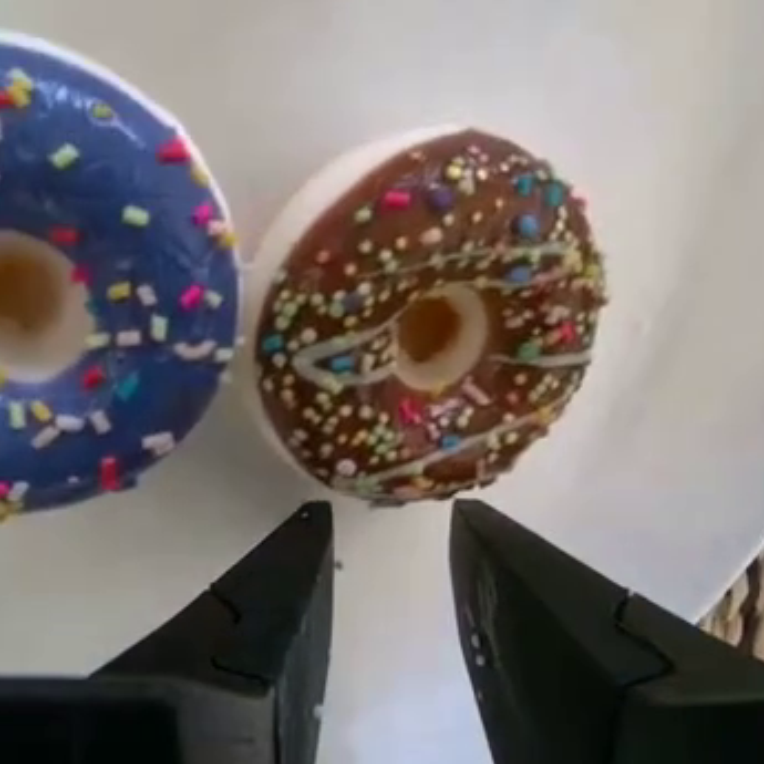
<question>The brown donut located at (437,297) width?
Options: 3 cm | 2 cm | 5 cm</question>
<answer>5 cm</answer>
